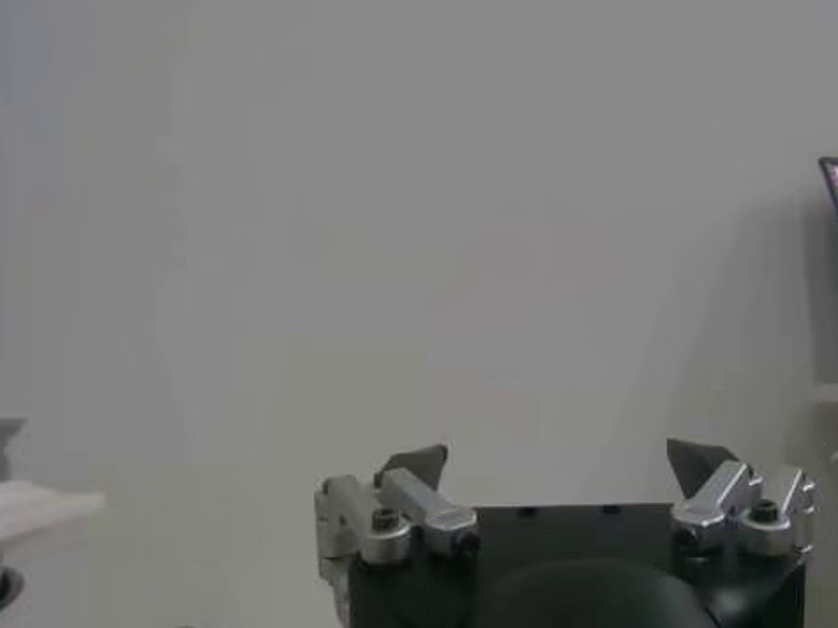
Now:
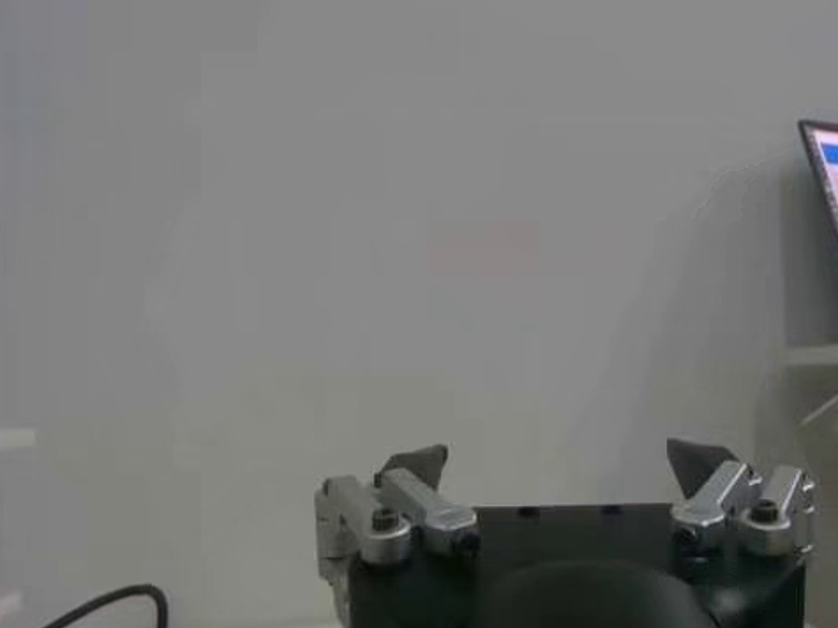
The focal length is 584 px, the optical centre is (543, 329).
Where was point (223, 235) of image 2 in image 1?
[262, 282]
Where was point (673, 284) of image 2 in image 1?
[698, 322]
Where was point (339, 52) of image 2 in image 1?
[372, 104]
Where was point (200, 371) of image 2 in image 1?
[239, 413]
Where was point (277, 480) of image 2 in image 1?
[312, 520]
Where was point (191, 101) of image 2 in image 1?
[233, 155]
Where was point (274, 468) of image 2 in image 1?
[309, 508]
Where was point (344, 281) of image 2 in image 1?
[377, 324]
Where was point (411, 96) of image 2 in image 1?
[441, 144]
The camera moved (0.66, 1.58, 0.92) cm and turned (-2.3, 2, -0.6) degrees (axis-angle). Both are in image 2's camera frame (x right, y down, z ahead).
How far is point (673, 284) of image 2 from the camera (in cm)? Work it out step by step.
In image 1: (698, 322)
Lens distortion: small
Without the rotation = (698, 322) rotated by (2.3, -2, 0.6) degrees = (677, 300)
Disparity in y = 300 - 284 = 16 px
Pixels from centre = 300 - 329 = -29 px
Depth = (focal length × move down - pixels from centre × move ahead) / disparity = (584 × 1.58 - (-29) × 0.92) / 16 = (922.72 - (-26.68)) / 16 = 949.4 / 16 = 59.3 cm
